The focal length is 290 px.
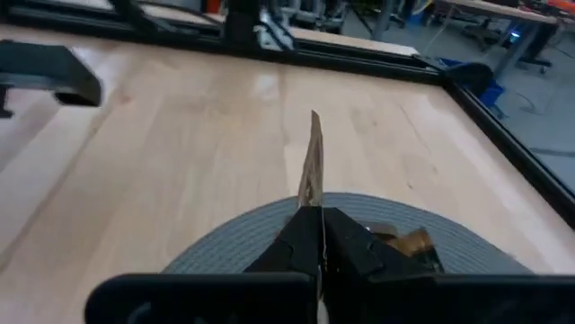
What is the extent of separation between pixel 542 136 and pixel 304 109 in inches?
100.15

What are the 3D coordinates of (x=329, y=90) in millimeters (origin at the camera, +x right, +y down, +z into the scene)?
(62, -108, 432)

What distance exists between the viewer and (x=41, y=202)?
220mm

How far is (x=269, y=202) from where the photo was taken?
0.838 feet

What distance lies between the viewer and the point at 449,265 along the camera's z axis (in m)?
0.241

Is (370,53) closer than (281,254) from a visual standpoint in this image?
No

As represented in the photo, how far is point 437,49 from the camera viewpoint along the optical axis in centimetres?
277.8

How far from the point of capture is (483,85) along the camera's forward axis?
0.514 metres

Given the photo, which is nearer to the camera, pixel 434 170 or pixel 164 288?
pixel 164 288

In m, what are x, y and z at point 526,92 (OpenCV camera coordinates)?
(2.236, -0.665, 2.699)

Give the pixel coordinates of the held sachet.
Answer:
[311, 162]

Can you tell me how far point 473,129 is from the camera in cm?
42.4

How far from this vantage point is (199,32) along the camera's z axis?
460mm

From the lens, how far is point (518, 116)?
2.289m

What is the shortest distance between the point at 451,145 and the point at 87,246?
406 millimetres

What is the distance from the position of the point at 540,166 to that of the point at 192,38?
50.0 cm

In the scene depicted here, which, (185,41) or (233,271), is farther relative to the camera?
(185,41)

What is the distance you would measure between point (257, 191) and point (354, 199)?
0.093 meters
